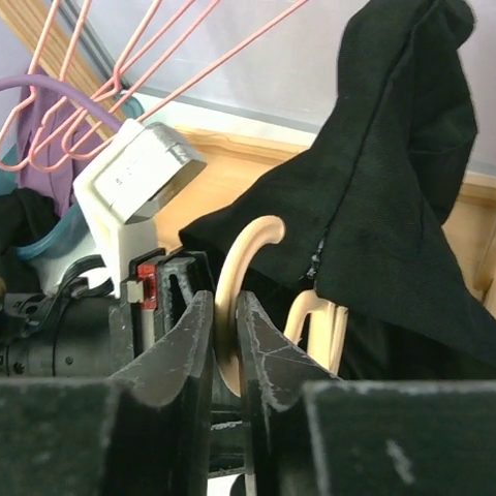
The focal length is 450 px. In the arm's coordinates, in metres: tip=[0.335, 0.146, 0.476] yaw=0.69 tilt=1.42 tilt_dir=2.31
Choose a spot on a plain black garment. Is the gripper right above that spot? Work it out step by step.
Plain black garment: pixel (362, 195)
Spot straight below the gripper: (225, 299)
Error right in the picture ≈ 0.051 m
Error up in the picture ≈ 0.067 m
Picture right, in the arm's axes = (cos(yaw), sin(yaw)) = (cos(0.69), sin(0.69)) = (0.771, 0.637)
Picture up, in the arm's axes = (-sin(yaw), cos(yaw)) = (-0.637, 0.771)
Move = error right × picture right + error up × picture up = 0.051 × (0.771, 0.637) + 0.067 × (-0.637, 0.771) = (-0.003, 0.084) m
New position = tip + move = (0.335, 0.146) + (-0.003, 0.084) = (0.332, 0.230) m
Length of the move = √((-0.003)² + 0.084²) = 0.084 m
Lined up (within 0.02 m)? 0.084 ≥ 0.02, so no
